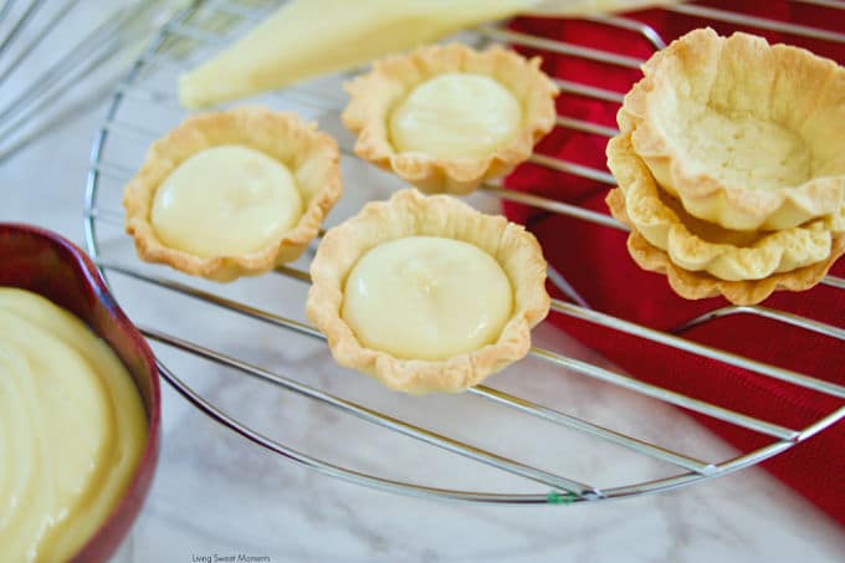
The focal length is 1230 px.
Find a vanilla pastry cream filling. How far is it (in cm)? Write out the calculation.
Location: (426, 298)
Endpoints: (343, 300), (512, 297)
Size in the image = √((512 − 343)² + (300 − 297)²) = 169 px
True size ≈ 5.3 cm
Depth = focal length × true size ÷ size in the image = 1230 × 5.3 ÷ 169 = 38.6 cm
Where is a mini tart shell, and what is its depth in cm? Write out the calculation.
Location: (428, 224)
Endpoints: (313, 283), (547, 293)
Size in the image = √((547 − 313)² + (293 − 283)²) = 234 px
True size ≈ 7.4 cm
Depth = focal length × true size ÷ size in the image = 1230 × 7.4 ÷ 234 = 38.9 cm
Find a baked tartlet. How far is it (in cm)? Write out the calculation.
Location: (428, 293)
Endpoints: (311, 288), (547, 296)
Size in the image = √((547 − 311)² + (296 − 288)²) = 236 px
True size ≈ 7.4 cm
Depth = focal length × true size ÷ size in the image = 1230 × 7.4 ÷ 236 = 38.6 cm
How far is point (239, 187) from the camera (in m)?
0.418
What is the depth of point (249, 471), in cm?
39.2
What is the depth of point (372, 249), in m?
0.406
